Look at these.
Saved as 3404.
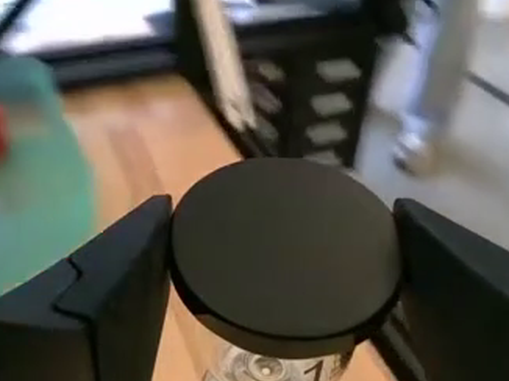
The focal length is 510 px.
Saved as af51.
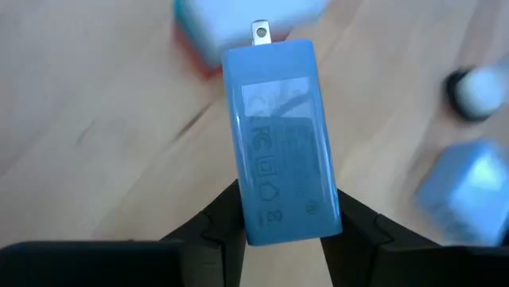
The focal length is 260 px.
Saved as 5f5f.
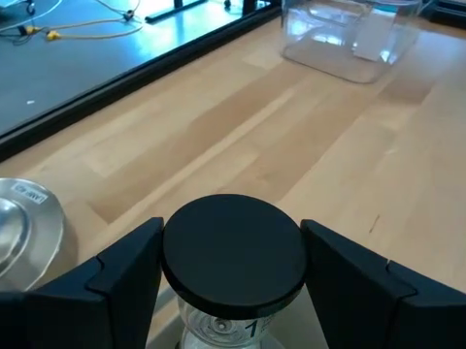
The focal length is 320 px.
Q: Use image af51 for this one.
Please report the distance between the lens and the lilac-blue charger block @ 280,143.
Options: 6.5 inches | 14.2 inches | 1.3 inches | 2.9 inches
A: 2.9 inches
